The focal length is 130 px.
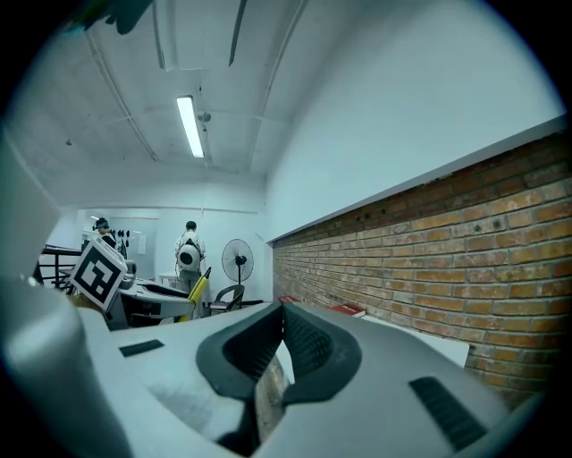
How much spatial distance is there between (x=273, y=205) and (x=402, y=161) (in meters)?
2.09

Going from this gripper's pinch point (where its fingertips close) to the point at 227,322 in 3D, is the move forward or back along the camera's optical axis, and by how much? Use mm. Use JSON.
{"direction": "back", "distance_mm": 34}

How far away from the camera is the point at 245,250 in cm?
238.4

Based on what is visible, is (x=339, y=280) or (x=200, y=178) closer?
(x=339, y=280)

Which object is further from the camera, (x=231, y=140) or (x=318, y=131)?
(x=231, y=140)

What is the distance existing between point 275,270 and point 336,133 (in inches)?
93.57

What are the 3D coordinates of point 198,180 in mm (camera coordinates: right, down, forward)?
(-2041, -1220, 2737)

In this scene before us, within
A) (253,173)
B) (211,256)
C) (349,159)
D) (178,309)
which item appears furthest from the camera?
(253,173)

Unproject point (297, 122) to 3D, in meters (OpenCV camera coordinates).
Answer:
(0.156, -1.496, 1.532)

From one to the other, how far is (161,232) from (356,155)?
3583 mm

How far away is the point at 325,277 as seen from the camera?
111.8 cm

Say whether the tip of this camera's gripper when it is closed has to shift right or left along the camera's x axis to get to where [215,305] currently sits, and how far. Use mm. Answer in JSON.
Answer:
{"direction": "left", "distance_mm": 912}

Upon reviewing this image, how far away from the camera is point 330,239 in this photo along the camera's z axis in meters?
1.11

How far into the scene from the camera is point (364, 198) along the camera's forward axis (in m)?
0.63

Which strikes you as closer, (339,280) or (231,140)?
(339,280)

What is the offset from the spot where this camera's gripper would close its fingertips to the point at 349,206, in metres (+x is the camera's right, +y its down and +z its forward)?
(0.385, -0.206, 0.636)

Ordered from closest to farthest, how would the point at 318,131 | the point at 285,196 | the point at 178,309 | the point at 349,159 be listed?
the point at 178,309
the point at 349,159
the point at 318,131
the point at 285,196

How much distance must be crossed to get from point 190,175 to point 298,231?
294.2 cm

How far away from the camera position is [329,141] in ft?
2.97

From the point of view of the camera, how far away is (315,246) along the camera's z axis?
4.303ft

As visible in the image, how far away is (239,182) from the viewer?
302.1 centimetres

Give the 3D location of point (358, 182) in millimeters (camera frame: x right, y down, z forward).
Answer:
(401, -275, 662)

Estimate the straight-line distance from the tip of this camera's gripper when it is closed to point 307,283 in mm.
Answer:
1427

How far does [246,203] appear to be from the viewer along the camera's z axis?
298.9 cm

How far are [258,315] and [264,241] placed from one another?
290.0cm

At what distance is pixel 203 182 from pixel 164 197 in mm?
986

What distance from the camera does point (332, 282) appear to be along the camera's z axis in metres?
1.02
